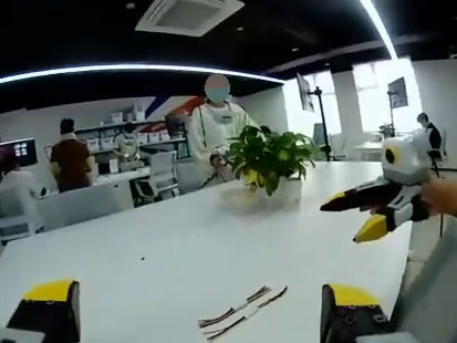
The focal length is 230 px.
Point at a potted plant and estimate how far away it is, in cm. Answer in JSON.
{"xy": [271, 162], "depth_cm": 84.6}
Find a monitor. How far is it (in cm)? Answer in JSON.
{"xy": [23, 148], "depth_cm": 247.0}
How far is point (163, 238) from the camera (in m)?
0.765
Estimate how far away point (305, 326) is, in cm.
28.6
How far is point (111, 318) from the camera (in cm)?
36.5
